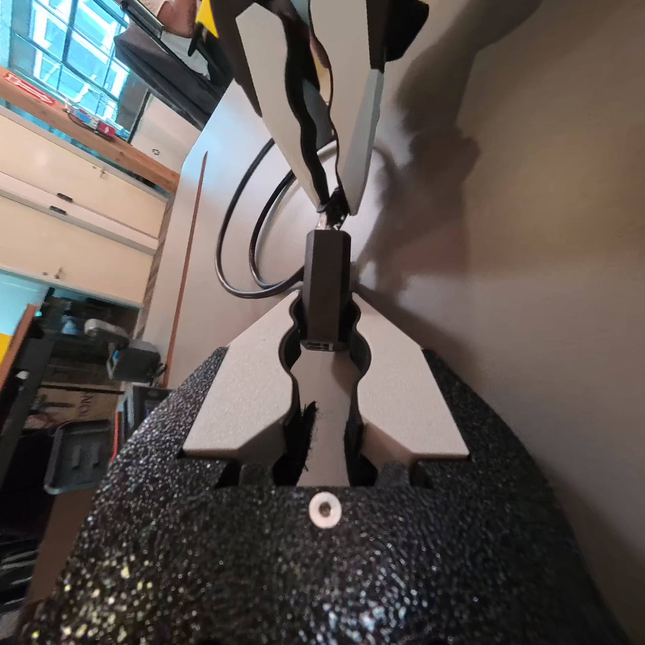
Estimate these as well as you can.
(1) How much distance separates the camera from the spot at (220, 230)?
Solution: 35.7 cm.
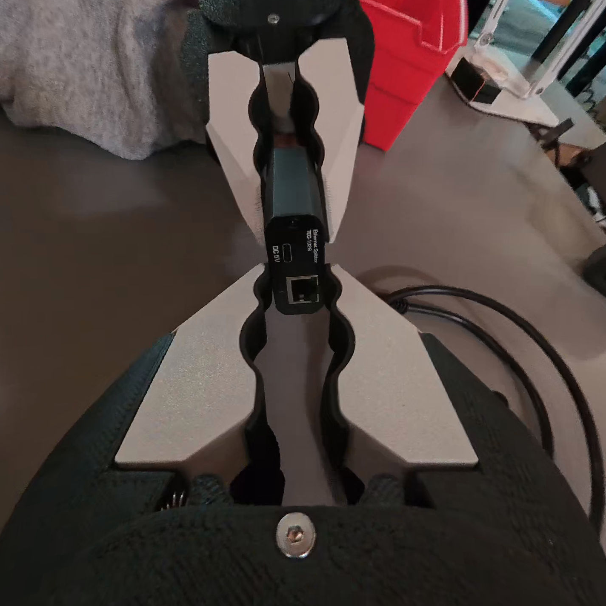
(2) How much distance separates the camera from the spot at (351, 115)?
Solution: 14.9 cm.
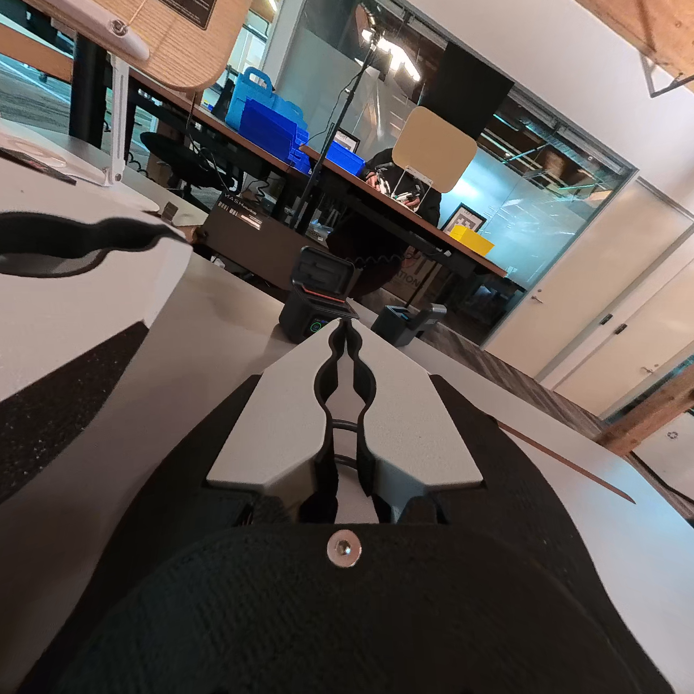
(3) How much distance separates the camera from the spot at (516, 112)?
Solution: 302.3 cm.
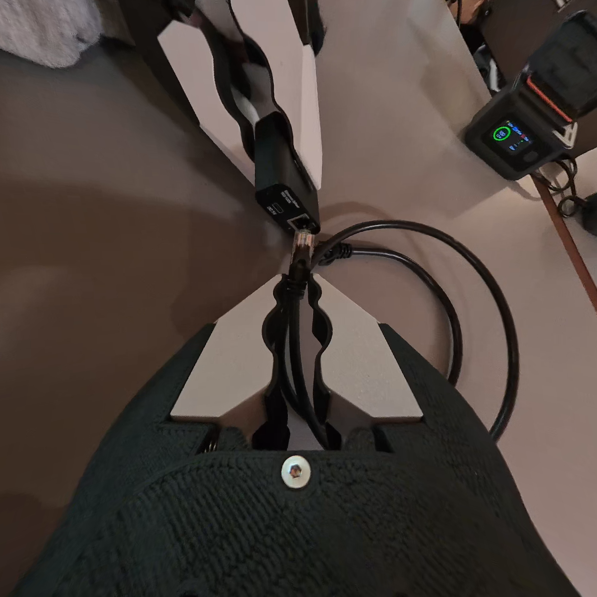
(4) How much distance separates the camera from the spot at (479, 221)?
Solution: 23.9 cm.
